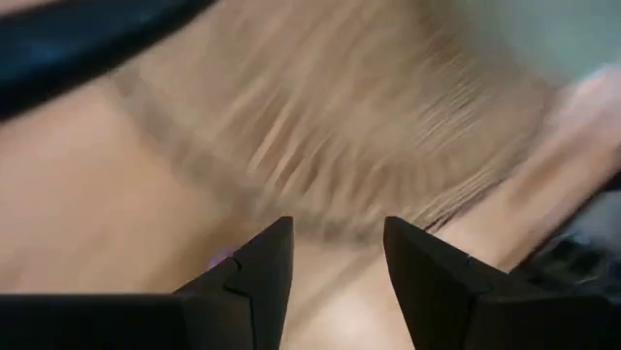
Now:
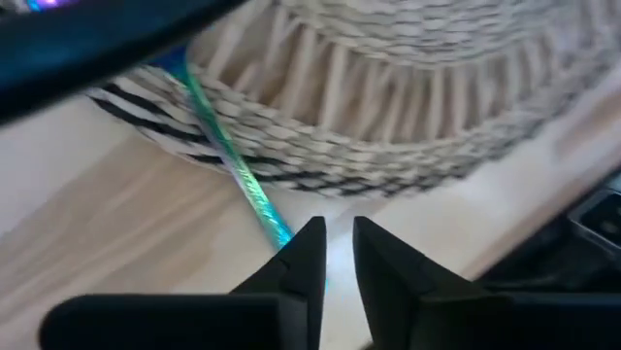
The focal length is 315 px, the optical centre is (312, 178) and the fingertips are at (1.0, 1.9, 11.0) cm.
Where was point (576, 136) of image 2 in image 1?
[526, 192]
